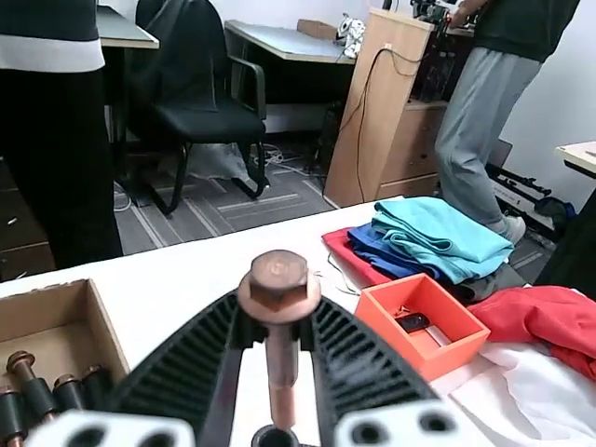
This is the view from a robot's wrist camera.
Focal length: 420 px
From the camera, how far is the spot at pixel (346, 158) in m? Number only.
1.93
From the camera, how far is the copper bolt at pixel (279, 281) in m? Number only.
0.11
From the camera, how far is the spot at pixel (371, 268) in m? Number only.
0.54
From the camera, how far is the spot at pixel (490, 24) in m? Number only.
1.37
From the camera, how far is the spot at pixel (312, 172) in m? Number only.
2.24
